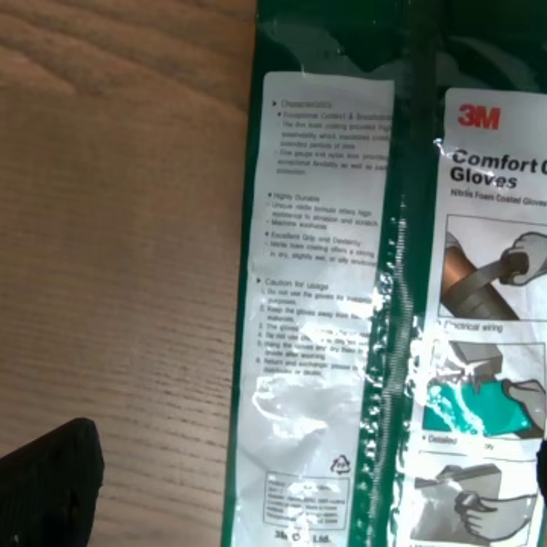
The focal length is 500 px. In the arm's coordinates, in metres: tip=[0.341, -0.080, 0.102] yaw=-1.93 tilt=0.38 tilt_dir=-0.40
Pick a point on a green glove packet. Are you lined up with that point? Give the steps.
Green glove packet: pixel (496, 228)
Going straight down, the gripper lands at: (310, 339)
Offset right in the picture ≈ 0.069 m
Offset up in the picture ≈ 0.044 m
Picture right, in the arm's axes = (cos(yaw), sin(yaw)) = (cos(-1.93), sin(-1.93)) = (-0.352, -0.936)
Picture up, in the arm's axes = (-sin(yaw), cos(yaw)) = (0.936, -0.352)
Move = offset right * picture right + offset up * picture up = 0.069 * (-0.352, -0.936) + 0.044 * (0.936, -0.352) = (0.017, -0.080) m
New position = tip + move = (0.341, -0.080) + (0.017, -0.080) = (0.358, -0.160) m
Length of the move = sqrt(0.017^2 + (-0.080)^2) = 0.082 m
Lined up (within 0.02 m)? 0.082 >= 0.02, so no
